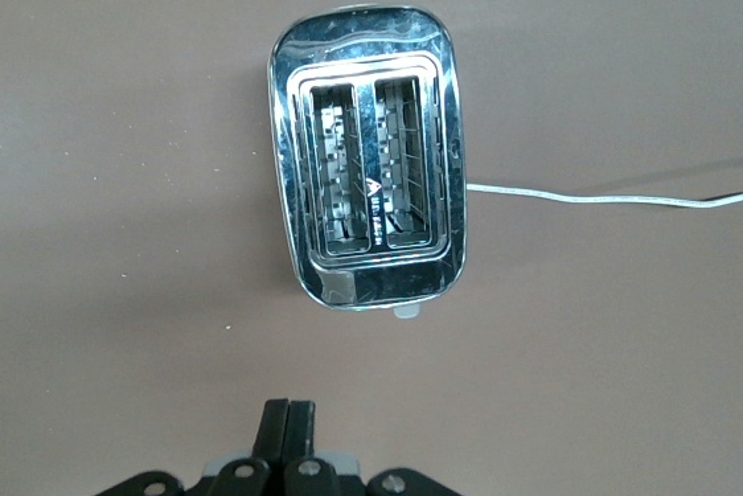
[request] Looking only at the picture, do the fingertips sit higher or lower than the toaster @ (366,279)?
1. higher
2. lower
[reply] 2
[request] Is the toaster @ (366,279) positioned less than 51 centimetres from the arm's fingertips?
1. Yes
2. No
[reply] 1
